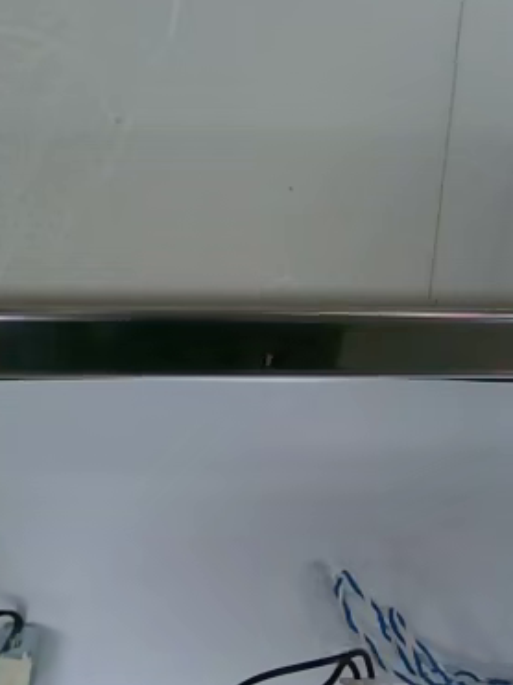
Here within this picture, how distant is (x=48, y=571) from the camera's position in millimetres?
169

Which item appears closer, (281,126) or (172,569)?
(281,126)

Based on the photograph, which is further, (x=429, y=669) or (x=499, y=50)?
(x=429, y=669)

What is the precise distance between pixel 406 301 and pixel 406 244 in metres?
0.01

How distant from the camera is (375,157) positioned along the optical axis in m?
0.15

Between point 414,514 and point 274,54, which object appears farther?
point 414,514

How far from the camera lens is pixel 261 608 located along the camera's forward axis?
0.18 metres

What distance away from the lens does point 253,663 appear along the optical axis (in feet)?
0.61

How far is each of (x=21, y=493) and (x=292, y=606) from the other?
7.4 centimetres

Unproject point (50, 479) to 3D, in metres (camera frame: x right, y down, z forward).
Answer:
(-0.047, 0.031, 0.161)

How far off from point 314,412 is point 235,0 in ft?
0.28

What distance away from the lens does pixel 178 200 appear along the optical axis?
150 mm

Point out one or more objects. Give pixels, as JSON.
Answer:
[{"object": "black cable", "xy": [272, 676]}]

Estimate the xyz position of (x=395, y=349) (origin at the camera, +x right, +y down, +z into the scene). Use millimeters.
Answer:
(26, 2, 139)

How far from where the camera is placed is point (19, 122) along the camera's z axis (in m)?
0.14

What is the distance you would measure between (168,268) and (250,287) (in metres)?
0.02

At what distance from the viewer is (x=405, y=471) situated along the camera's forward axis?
0.566 feet

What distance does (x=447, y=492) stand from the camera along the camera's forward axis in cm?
17.6
